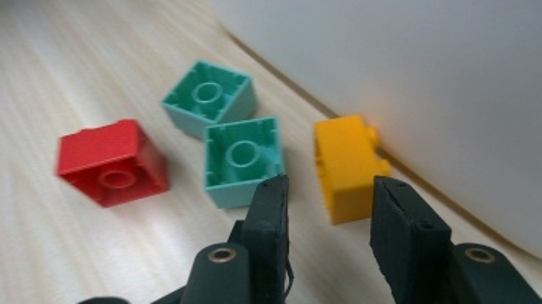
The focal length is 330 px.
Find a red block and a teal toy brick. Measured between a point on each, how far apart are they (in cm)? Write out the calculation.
Red block: at (110, 164), depth ≈ 13.3 cm
Teal toy brick: at (210, 100), depth ≈ 15.1 cm
Offset in the image plane ≈ 4.7 cm
Depth offset = 15.1 − 13.3 = 1.8 cm
Total distance = √(offset in the image plane² + depth offset²) = √(4.7² + 1.8²) = 5.0 cm
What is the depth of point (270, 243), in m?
0.073
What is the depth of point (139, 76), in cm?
19.3
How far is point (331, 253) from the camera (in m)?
0.134
